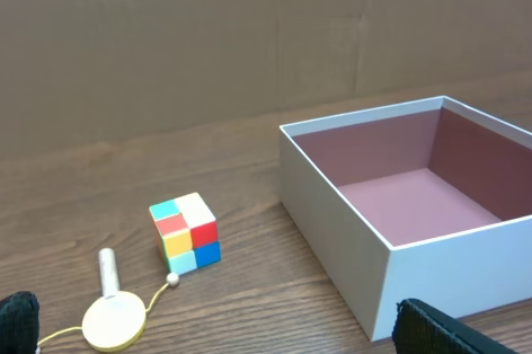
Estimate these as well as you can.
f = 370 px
The scene depth at the colour cube is 12.8 inches.
To be in line with the colour cube, the fingertips should slide 1.2 inches to the left.
